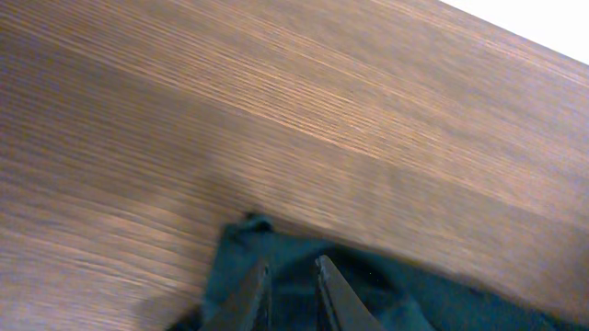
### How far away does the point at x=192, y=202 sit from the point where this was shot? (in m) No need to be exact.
0.16

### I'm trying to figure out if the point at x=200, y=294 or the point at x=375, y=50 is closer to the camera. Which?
point at x=200, y=294

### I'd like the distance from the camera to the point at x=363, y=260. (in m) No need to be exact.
0.17

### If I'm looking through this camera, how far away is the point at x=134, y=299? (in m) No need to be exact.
0.14

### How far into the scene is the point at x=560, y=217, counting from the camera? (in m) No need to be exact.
0.21

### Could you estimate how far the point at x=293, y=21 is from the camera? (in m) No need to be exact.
0.20

